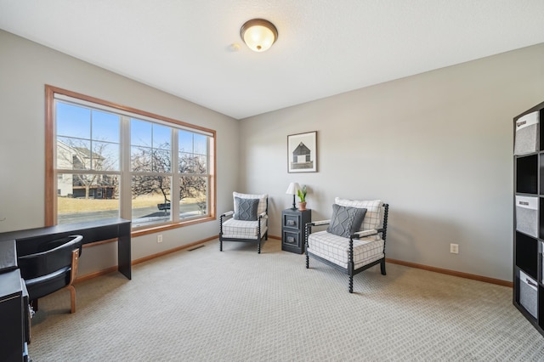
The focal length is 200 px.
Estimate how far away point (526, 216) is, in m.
1.766
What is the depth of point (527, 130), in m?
1.758
